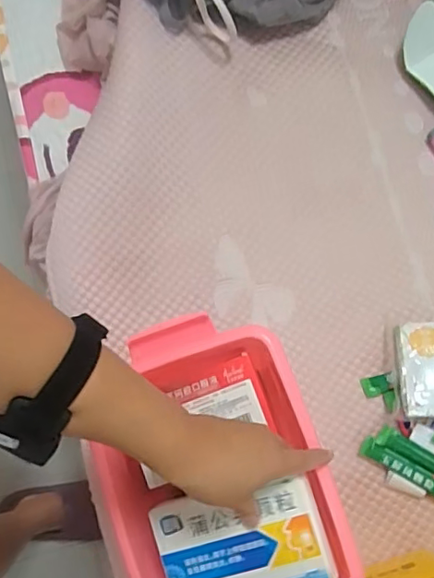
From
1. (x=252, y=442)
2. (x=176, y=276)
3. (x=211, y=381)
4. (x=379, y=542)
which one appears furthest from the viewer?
(x=176, y=276)

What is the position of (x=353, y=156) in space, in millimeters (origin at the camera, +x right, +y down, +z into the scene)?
(177, -171, 724)

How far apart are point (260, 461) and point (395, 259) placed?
381 millimetres

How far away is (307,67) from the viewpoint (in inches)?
30.34

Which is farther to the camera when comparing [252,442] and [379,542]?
[379,542]

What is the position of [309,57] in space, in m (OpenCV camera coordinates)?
(0.127, -0.313, 0.775)

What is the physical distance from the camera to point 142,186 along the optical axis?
70.4cm

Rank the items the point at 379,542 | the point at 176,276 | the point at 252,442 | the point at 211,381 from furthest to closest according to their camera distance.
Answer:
the point at 176,276 → the point at 379,542 → the point at 211,381 → the point at 252,442

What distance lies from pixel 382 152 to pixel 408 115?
62mm

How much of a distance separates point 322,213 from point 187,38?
28.7 centimetres

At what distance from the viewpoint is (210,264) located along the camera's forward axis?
705mm

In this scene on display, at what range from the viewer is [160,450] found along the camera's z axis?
0.361 m

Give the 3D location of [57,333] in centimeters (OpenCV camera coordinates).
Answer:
(-9.3, 2.7, 33.1)

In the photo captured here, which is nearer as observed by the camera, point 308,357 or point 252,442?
point 252,442

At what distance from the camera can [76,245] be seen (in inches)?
27.24

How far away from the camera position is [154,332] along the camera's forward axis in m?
0.538

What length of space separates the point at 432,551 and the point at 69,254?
1.799 ft

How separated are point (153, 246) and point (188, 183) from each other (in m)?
0.095

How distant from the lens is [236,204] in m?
0.723

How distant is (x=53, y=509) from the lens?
101.5 centimetres

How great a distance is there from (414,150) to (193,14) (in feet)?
1.099

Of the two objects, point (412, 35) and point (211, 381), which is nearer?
point (211, 381)

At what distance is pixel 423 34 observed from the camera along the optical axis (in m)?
0.743
